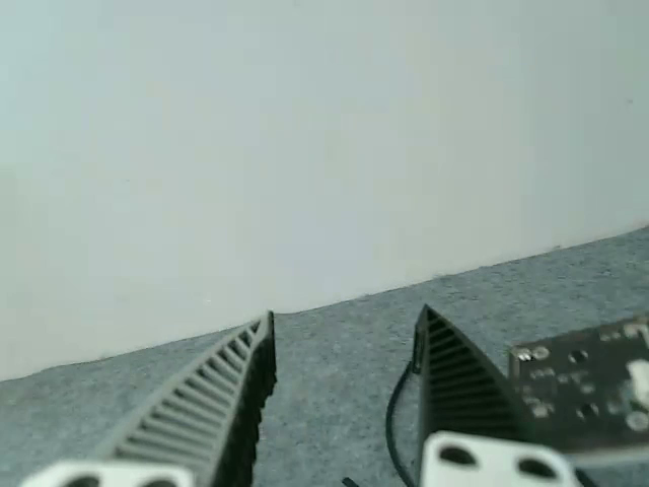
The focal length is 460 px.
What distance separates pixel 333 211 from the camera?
45.7 centimetres

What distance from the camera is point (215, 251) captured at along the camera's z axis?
1.554 ft

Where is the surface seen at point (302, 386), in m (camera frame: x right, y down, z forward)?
(-0.016, 0.116, 0.375)

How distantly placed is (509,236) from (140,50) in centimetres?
38.9

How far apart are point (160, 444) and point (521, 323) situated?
346mm

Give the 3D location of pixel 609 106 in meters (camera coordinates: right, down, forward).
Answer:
(0.264, -0.127, 0.421)

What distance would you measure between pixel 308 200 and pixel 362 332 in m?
0.138

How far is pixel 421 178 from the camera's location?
444 millimetres

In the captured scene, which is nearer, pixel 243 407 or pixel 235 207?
pixel 243 407

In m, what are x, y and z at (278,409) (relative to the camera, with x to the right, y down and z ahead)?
(-0.035, 0.129, 0.358)

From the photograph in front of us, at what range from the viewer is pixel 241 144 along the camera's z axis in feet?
1.422

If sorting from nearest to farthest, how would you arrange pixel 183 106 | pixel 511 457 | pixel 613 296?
pixel 511 457, pixel 613 296, pixel 183 106

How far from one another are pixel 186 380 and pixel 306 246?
37.5cm

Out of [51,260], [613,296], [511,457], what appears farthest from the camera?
[51,260]

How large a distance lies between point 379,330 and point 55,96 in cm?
36.3

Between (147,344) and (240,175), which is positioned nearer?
(240,175)

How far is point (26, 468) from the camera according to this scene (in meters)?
0.379

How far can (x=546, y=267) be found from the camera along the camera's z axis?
44.1cm

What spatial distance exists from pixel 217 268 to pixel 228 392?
0.398 meters

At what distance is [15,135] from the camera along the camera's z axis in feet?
1.407

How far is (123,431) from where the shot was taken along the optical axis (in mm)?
82

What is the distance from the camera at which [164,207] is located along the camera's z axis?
45.7 centimetres
